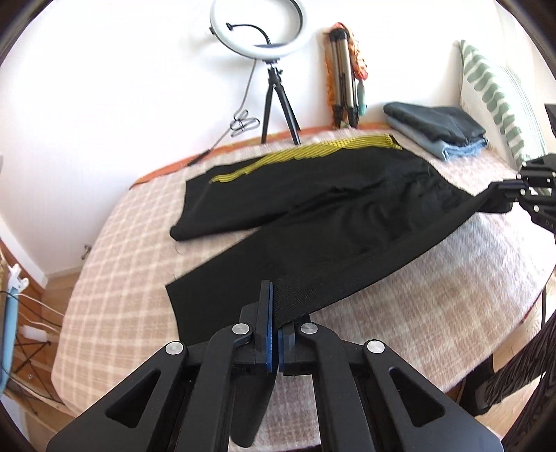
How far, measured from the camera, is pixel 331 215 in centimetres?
26.7

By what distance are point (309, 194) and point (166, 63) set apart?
0.526 metres

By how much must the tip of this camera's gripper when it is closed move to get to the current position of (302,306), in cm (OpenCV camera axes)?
(1.3, 0.0, -3.7)

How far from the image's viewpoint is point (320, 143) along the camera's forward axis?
1.441 ft

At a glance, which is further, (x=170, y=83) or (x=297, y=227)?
(x=170, y=83)

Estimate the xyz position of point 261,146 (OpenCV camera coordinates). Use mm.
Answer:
(-30, -208, 497)

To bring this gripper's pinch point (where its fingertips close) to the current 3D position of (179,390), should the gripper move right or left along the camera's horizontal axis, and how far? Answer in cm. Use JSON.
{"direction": "left", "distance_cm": 3.2}

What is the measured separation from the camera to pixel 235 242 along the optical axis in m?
0.274

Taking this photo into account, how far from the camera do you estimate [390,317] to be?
16.8 cm

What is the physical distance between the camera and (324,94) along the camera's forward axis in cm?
51.1

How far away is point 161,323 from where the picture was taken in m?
0.204

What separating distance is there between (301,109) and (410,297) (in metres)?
0.554

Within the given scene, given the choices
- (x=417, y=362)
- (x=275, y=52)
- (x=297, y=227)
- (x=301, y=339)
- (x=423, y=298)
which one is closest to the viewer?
(x=301, y=339)

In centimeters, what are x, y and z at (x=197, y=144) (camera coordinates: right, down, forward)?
(-22.6, -25.4, 56.6)

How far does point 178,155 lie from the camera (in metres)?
0.575

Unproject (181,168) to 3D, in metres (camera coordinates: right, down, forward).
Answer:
(-0.250, -0.168, 0.522)

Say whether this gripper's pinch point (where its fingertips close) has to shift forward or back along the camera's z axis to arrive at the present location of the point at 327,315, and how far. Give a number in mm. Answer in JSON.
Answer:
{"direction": "forward", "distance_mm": 53}

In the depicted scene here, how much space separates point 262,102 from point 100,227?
80.1 cm

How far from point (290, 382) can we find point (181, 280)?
165mm

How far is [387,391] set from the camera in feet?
0.141

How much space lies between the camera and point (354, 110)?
0.467 meters

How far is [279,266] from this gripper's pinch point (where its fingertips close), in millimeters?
96

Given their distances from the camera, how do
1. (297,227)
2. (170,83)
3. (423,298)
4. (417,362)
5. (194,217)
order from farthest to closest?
1. (170,83)
2. (194,217)
3. (297,227)
4. (423,298)
5. (417,362)

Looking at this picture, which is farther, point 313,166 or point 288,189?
point 313,166

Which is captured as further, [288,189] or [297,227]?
[288,189]

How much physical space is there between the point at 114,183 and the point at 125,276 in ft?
1.675

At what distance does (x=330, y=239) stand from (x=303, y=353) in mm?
183
